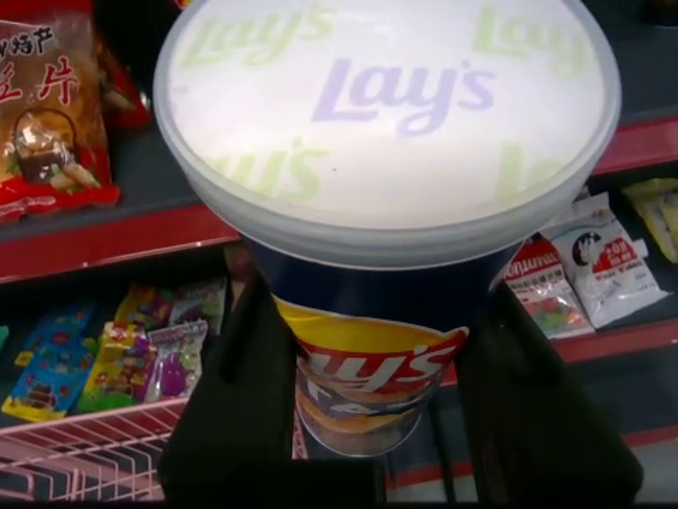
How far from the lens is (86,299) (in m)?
0.894

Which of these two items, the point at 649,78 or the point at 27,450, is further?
the point at 27,450

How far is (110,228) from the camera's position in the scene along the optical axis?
0.423m

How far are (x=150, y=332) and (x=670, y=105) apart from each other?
2.557 feet

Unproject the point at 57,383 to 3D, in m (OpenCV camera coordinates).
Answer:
(-0.476, 0.219, 0.768)

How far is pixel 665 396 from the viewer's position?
3.362 feet

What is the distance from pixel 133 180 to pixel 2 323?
2.197 ft

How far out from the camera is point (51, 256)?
0.436 metres

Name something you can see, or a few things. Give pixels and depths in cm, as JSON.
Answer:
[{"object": "pink cart", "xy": [40, 453], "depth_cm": 56.3}]

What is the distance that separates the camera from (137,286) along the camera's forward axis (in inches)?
35.07

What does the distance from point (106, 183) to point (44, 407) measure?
1.671 ft

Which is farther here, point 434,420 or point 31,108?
point 434,420

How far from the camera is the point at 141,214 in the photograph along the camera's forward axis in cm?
41.9

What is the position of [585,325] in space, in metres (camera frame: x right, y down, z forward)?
(0.389, 0.113, 0.723)

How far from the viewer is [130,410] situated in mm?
482

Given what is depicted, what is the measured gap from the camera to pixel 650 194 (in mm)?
869

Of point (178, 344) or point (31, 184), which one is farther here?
point (178, 344)

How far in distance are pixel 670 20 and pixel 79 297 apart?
3.340 ft
